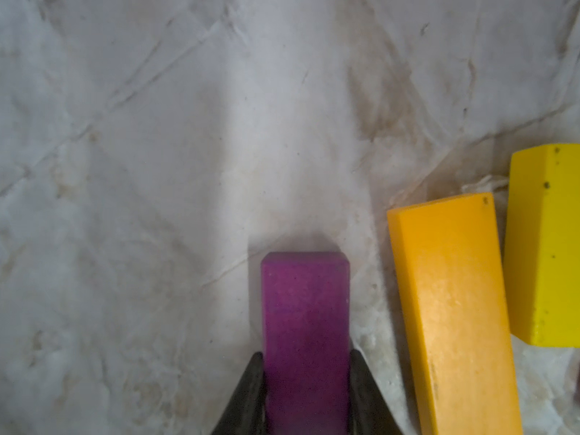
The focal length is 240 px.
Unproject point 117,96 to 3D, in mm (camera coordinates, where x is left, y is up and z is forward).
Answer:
(64, 42, 97)

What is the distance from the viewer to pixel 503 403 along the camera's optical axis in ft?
0.238

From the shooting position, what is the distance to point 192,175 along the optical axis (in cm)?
9.6

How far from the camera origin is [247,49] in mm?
91

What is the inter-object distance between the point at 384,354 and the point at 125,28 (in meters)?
0.149

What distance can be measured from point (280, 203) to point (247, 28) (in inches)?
2.35

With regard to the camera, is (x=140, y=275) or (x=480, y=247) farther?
(x=140, y=275)

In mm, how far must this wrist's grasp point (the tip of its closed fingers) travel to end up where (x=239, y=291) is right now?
37

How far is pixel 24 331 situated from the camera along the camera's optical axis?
0.348 ft

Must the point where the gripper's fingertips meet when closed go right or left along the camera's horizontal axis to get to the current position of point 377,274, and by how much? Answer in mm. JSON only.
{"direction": "right", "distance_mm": 26}

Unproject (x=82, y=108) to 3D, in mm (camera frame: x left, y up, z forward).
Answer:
(77, 38, 99)

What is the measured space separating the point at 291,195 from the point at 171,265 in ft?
0.174

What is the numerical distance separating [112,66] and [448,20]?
122 millimetres

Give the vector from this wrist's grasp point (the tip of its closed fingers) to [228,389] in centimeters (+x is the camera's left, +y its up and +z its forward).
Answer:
(3.1, -1.1, 0.5)

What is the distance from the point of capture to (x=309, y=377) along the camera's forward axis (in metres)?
0.081

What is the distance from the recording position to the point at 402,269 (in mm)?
79

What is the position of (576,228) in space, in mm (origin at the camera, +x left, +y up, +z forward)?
(-90, -3, 70)

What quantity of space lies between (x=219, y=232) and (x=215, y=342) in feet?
0.135

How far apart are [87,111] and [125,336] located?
0.083 m

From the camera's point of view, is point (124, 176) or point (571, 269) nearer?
point (571, 269)

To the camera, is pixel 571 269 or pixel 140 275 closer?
pixel 571 269

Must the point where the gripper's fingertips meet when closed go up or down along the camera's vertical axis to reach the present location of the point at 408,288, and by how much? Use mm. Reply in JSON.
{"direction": "up", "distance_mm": 32}

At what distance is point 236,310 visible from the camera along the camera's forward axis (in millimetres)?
96

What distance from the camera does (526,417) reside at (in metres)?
0.086

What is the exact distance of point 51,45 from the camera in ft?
0.324
